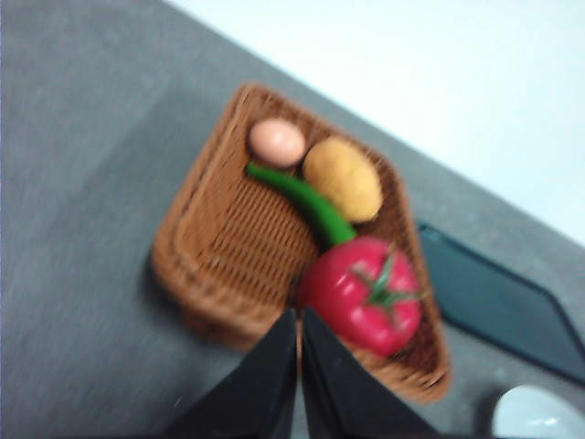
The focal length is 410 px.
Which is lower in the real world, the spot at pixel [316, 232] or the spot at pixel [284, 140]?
the spot at pixel [316, 232]
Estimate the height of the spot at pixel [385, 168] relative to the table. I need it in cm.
5.9 cm
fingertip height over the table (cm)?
12.9 cm
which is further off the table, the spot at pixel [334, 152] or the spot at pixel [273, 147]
the spot at pixel [334, 152]
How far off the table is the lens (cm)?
21.4 cm
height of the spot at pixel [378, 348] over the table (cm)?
5.8 cm
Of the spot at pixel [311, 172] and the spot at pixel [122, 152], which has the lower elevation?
the spot at pixel [122, 152]
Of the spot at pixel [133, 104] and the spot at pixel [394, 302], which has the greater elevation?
the spot at pixel [394, 302]
